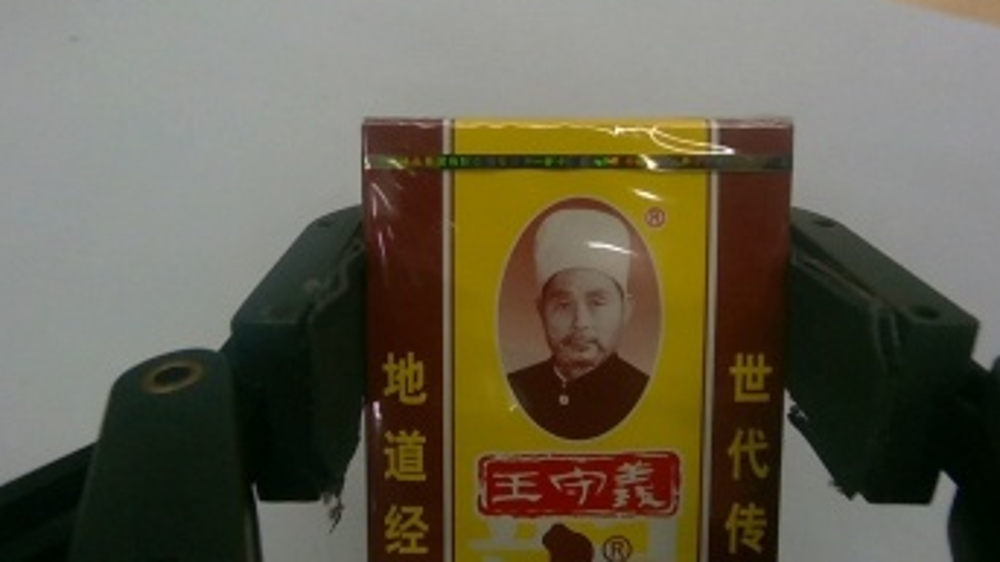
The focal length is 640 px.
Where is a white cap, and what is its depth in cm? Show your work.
Position in the image: (584, 234)
Opposite edges: (534, 247), (630, 251)
Apparent span = sqrt((630 - 534)^2 + (251 - 247)^2) = 96 px
Real span ≈ 1.2 cm
Distance = focal length * real span / apparent span = 640 * 1.2 / 96 = 8.0 cm
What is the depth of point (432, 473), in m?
0.085
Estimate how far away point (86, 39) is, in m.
0.232
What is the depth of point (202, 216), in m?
0.193
